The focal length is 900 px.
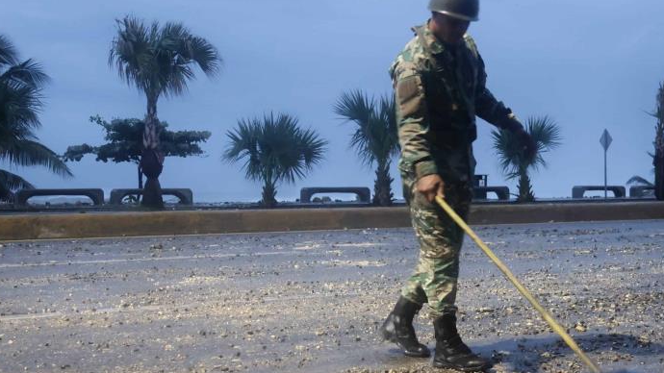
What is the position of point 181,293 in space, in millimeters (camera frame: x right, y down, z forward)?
(-1220, 870, 7370)

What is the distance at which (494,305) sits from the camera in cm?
652

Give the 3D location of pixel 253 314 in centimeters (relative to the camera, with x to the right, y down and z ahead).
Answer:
(-54, 88, 622)

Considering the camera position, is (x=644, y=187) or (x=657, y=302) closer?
(x=657, y=302)

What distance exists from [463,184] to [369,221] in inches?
476

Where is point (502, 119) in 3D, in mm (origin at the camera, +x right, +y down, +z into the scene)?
(927, -363, 4873)

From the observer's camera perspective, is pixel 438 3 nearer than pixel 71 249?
Yes

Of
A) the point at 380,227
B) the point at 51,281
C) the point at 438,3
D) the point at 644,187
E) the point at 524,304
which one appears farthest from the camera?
the point at 644,187

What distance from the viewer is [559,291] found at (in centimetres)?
716

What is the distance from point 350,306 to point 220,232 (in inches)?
353

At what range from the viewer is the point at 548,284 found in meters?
7.66

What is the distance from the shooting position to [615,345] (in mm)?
5062

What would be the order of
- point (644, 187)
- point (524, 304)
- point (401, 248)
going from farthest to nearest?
point (644, 187), point (401, 248), point (524, 304)

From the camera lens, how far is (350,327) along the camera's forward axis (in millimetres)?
5696

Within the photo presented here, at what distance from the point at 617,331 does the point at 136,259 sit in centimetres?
640

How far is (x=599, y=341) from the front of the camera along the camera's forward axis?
202 inches

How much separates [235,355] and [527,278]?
3908 mm

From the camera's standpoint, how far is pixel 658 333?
5.43 m

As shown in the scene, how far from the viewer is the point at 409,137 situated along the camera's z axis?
4.35 metres

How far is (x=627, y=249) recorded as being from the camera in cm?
1103

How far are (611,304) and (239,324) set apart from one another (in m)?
2.69

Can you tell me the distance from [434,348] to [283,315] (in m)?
1.54
